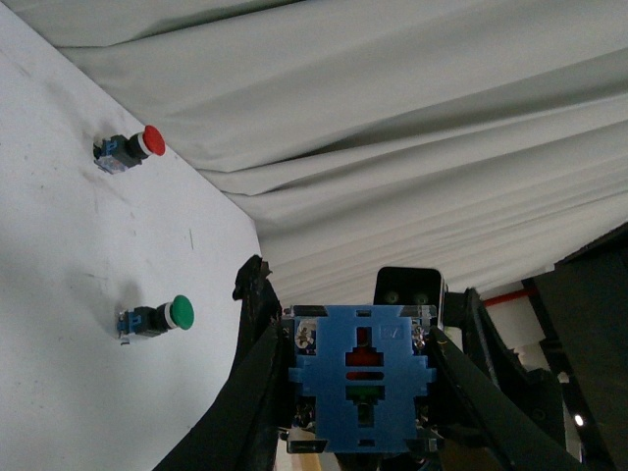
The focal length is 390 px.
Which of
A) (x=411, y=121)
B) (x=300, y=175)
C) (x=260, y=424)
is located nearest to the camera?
(x=260, y=424)

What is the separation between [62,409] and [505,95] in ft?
2.452

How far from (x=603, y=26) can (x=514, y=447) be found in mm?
709

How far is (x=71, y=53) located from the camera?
462mm

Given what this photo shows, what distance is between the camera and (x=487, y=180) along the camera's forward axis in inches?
38.09

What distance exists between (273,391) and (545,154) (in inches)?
40.33

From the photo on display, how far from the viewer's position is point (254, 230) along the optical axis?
1003 millimetres

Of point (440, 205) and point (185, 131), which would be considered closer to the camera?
point (185, 131)

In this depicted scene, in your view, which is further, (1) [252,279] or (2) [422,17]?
(2) [422,17]

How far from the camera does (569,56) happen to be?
59.7cm

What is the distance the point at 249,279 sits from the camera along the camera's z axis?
0.495 ft

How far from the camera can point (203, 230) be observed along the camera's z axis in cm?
70.6

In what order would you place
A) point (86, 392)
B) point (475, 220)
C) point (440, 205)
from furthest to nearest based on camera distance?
1. point (475, 220)
2. point (440, 205)
3. point (86, 392)

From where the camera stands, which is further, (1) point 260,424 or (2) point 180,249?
(2) point 180,249

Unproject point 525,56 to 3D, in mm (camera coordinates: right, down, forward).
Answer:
(316, -277, 582)

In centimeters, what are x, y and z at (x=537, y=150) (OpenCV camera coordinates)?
(50.9, -20.6, 88.7)

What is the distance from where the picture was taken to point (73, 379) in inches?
13.71

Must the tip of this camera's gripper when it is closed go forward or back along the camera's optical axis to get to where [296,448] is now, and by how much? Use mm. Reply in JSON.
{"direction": "back", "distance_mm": 20}

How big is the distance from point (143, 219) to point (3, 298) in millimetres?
238

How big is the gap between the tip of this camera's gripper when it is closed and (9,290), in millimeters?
333

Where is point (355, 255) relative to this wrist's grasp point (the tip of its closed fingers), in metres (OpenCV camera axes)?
(0.126, 0.027, 1.186)

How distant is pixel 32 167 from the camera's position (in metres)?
0.373

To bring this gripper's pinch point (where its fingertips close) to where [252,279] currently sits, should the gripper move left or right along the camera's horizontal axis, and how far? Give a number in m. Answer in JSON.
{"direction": "left", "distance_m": 0.033}

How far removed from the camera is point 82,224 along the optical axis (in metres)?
0.417

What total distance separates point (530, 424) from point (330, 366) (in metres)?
0.037

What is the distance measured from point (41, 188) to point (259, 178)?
1.449 feet

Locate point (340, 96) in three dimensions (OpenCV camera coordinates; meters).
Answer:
(0.040, -0.222, 0.600)
